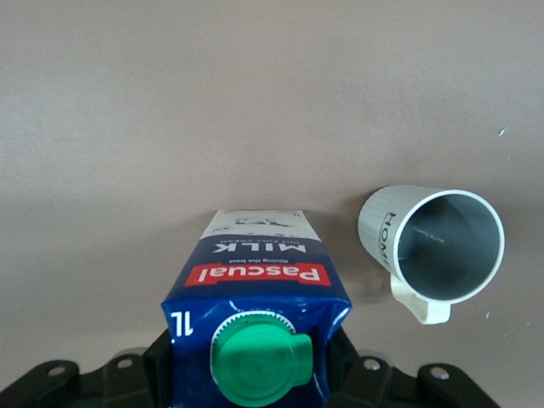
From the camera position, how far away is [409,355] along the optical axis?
359 mm

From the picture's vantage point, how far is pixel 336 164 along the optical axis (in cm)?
33.2

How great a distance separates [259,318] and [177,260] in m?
0.229

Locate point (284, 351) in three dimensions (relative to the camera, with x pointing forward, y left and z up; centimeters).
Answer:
(11.9, -0.4, -4.9)

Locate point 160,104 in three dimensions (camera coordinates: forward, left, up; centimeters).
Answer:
(31.8, 9.9, 8.8)

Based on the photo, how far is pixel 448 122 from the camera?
333 mm

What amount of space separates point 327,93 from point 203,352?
263mm

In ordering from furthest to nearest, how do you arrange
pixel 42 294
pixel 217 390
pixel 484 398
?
pixel 42 294 > pixel 217 390 > pixel 484 398

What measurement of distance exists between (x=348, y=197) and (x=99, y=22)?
26.7 centimetres

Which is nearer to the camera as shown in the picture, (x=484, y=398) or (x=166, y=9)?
(x=484, y=398)

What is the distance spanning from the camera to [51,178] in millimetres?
321

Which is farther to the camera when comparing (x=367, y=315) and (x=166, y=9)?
(x=367, y=315)

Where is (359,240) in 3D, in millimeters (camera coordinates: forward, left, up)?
(342, -84, -35)

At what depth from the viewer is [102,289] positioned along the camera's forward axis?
0.335 m

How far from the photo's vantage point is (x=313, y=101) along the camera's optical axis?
32.5cm

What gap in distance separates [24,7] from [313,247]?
1.042 feet

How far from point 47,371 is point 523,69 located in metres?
0.417

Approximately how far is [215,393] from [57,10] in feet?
1.098

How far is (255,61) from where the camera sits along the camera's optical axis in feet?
1.043

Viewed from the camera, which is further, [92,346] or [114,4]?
[92,346]

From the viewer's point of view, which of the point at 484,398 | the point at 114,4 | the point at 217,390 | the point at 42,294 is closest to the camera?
the point at 484,398

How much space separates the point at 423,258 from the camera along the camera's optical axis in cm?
32.2

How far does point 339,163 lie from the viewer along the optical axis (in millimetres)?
332
